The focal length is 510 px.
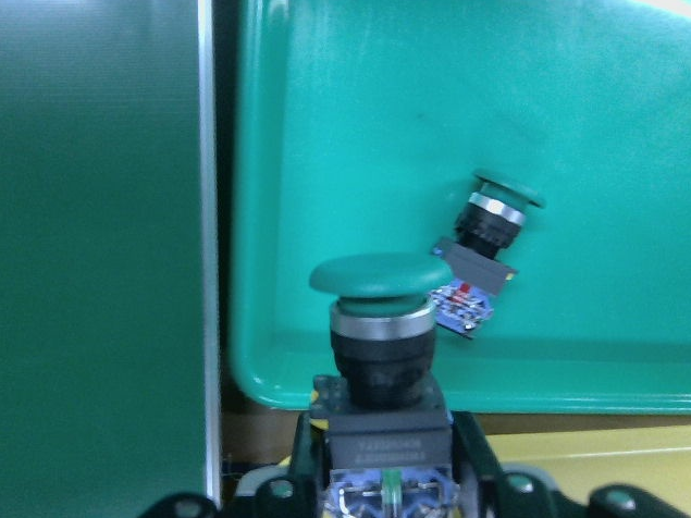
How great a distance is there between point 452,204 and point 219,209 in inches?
4.66

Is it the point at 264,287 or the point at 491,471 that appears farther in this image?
the point at 264,287

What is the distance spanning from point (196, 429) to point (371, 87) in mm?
177

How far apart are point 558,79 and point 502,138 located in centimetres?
4.1

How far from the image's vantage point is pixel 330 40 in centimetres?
24.8

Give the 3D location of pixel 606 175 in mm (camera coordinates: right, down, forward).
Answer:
(138, -44, 267)

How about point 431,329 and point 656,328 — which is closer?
point 431,329

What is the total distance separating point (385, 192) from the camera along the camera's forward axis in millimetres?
261

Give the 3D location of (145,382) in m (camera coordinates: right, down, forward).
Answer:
(-0.077, 0.048, 0.196)

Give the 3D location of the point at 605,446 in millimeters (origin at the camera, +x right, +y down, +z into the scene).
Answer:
(136, 99, 264)

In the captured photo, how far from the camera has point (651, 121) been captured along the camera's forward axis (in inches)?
10.41

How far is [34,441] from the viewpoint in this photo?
19.6cm

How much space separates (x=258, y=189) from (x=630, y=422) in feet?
0.773

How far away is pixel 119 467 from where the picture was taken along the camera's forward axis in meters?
0.199

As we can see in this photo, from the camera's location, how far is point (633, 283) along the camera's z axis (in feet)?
0.907

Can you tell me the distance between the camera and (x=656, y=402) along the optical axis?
269mm

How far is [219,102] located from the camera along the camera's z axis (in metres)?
0.239

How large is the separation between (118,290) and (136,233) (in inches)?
0.89

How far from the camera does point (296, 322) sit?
26.7 cm

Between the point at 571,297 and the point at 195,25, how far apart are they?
8.90 inches

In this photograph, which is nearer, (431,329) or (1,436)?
(431,329)

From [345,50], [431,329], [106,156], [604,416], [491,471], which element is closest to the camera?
[491,471]

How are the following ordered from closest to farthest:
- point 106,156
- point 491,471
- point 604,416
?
point 491,471, point 106,156, point 604,416
